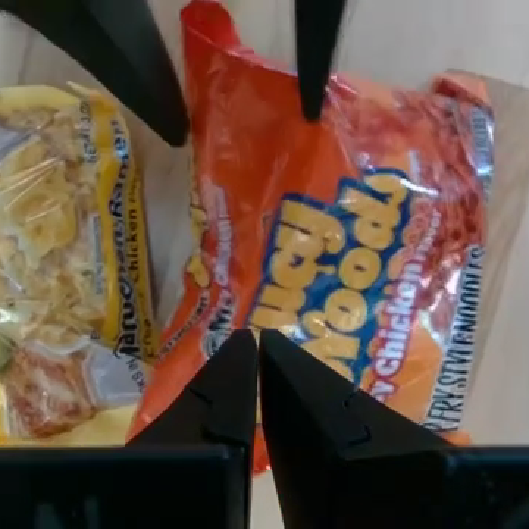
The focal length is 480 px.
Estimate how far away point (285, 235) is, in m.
0.133
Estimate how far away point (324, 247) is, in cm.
13.4
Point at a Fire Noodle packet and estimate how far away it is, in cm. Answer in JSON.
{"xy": [340, 199], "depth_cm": 13.2}
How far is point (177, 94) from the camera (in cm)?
13.5
